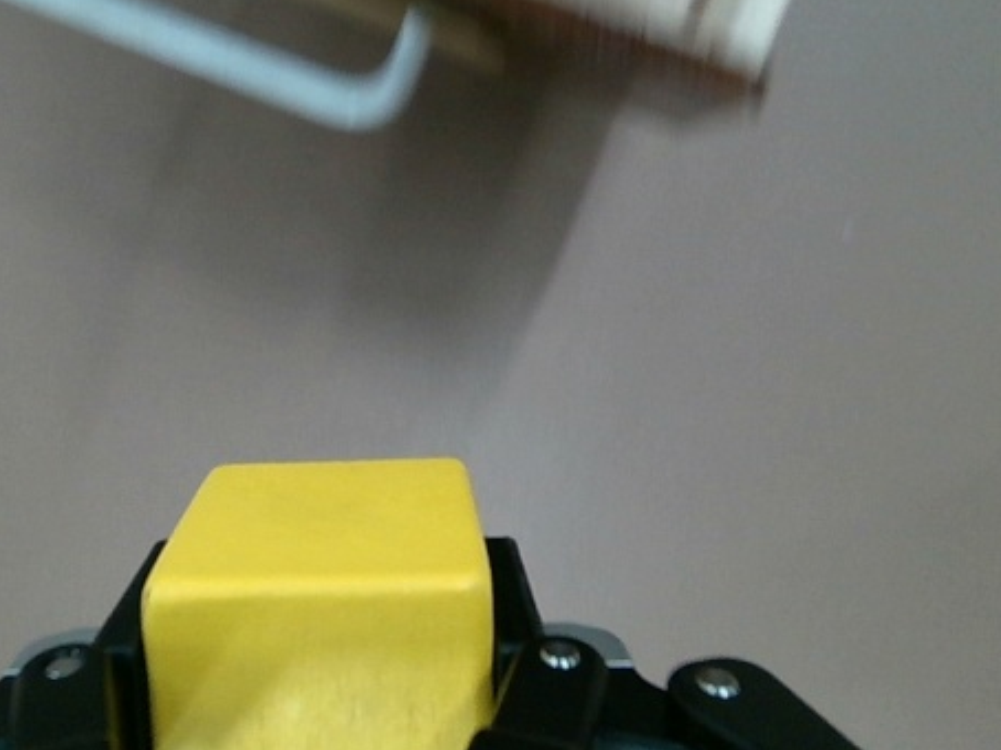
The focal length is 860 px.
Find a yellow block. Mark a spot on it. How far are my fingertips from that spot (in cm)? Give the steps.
Where the fingertips would meet: at (335, 579), depth ≈ 16.4 cm
Yellow block: at (320, 607), depth ≈ 11.9 cm
Forward = object depth − fingertip depth = 11.9 − 16.4 = -4.5 cm
Right of the fingertips ≈ 0.1 cm
Down from the fingertips ≈ -1.2 cm
Distance = √(forward² + right² + down²) = √((-4.5)² + 0.1² + (-1.2)²) = 4.7 cm
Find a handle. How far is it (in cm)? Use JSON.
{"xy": [329, 98], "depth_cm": 29.4}
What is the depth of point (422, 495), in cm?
14.9
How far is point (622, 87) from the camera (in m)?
0.361
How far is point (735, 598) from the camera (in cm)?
36.0
